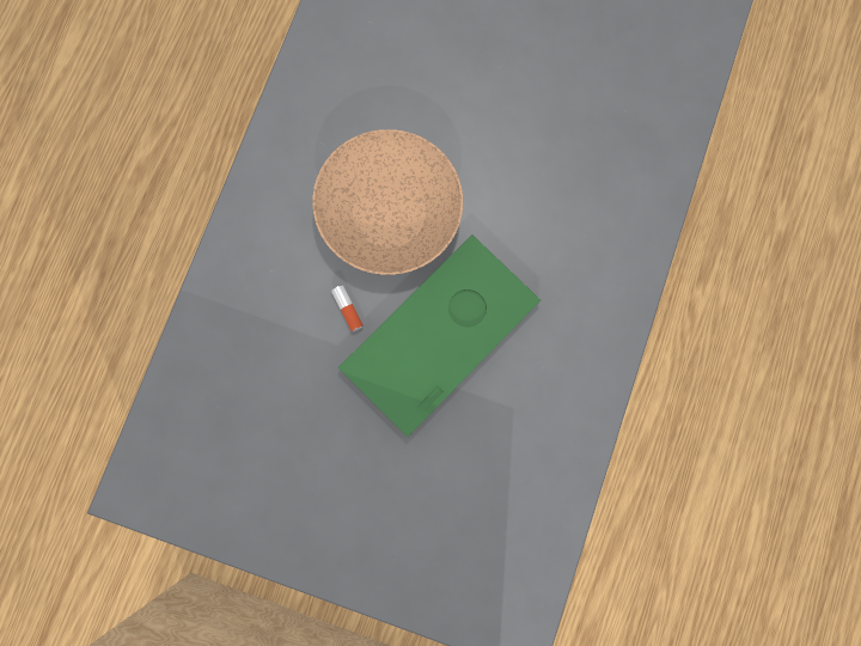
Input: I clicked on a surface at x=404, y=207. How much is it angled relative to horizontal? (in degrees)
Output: 0
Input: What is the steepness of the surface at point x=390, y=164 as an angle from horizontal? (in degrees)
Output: 40
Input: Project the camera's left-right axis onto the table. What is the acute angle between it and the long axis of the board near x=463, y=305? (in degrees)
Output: 46
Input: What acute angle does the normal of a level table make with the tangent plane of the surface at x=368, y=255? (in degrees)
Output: 48
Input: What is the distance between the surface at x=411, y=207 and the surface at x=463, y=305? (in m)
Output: 0.126
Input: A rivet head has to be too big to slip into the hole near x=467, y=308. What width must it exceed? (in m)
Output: 0.041
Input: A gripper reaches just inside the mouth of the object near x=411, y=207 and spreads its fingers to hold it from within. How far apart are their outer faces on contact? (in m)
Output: 0.155
